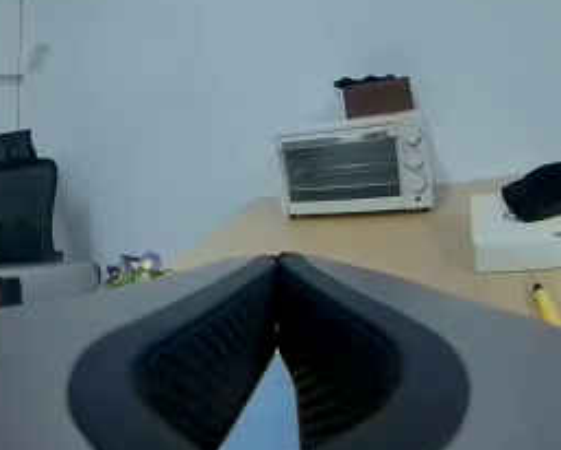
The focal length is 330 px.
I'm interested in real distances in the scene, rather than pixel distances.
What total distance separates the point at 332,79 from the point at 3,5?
1.844 m

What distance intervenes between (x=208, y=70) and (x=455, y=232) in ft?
3.368

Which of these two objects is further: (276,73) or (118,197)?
(118,197)

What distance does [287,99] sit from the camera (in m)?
1.118

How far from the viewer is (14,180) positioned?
51.62 inches

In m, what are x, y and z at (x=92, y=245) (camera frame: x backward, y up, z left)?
(-1.791, -0.169, 1.041)

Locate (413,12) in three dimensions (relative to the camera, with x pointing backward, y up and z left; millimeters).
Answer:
(-862, 655, -446)

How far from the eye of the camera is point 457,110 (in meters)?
0.952

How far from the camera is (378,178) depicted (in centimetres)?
86.3

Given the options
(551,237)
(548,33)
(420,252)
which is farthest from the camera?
(548,33)

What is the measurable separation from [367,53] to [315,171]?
0.455 m

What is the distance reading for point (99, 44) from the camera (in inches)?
51.72

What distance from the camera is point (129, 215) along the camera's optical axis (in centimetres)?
159.6

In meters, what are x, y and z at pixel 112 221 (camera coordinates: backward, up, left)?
(-1.662, -0.023, 0.865)

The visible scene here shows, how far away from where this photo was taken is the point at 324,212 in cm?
94.5

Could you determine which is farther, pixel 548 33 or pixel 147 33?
pixel 147 33

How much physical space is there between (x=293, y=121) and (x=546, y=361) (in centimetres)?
114.5

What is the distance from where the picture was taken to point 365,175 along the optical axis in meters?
0.873

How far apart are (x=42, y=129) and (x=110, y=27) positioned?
0.788 meters

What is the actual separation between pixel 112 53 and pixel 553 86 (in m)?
1.811

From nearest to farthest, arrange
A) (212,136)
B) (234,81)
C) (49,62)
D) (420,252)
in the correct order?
1. (420,252)
2. (234,81)
3. (212,136)
4. (49,62)

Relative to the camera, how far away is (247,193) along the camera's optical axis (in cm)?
131.7

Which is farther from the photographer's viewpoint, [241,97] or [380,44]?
[241,97]
